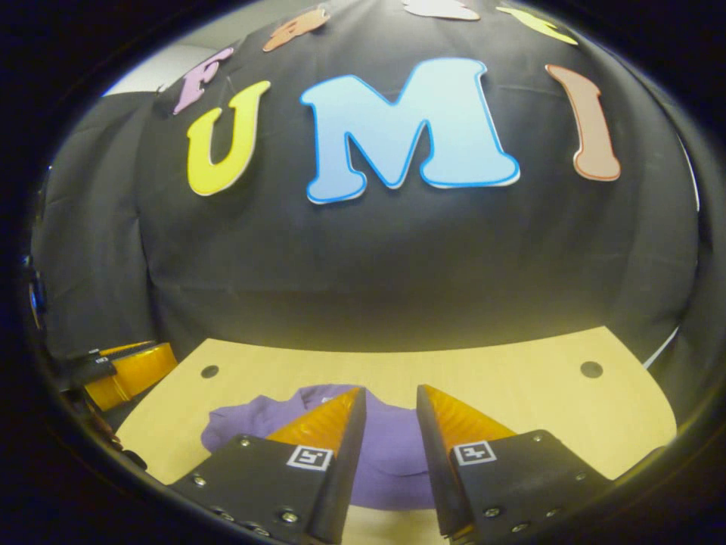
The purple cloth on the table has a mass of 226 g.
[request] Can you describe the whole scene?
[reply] A wide-angle view looks past two black and orange gripper fingers at a rumpled purple cloth on a light wooden table. Behind the table hangs a black curtain decorated with large colorful letters, and part of another orange and black device shows at the left.
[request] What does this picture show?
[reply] A two-fingered gripper is held over a purple cloth on a light wooden table, in front of a black curtain with colorful letters.
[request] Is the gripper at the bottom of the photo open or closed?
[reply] The gripper is open, with a gap between its two fingers.
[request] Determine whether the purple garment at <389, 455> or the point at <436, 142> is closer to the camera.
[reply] the purple garment at <389, 455>
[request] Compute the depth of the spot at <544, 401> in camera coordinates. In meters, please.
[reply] 0.256 m
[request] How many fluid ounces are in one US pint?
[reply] There are 16 US fluid ounces in one US pint.
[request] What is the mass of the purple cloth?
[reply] The purple cloth has a mass of 226 g.
